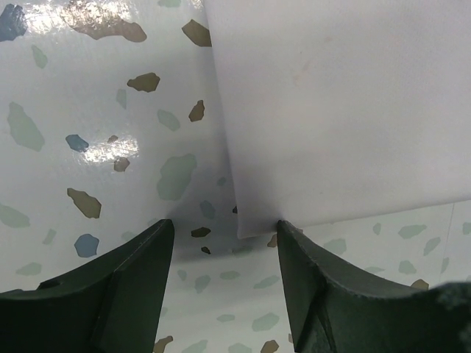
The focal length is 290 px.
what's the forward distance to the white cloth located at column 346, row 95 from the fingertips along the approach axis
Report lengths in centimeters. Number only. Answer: 3.4
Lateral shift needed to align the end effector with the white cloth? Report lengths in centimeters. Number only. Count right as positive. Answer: 5.7
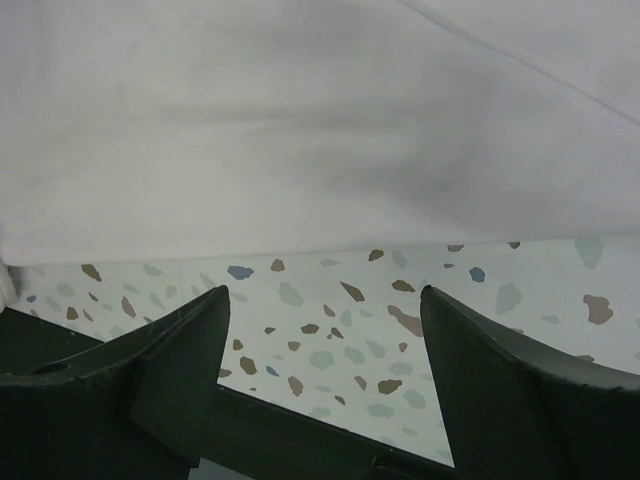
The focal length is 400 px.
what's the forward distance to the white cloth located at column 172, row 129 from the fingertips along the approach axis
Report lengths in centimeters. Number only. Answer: 11.5
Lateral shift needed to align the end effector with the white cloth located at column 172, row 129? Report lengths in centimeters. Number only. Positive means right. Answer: -8.9
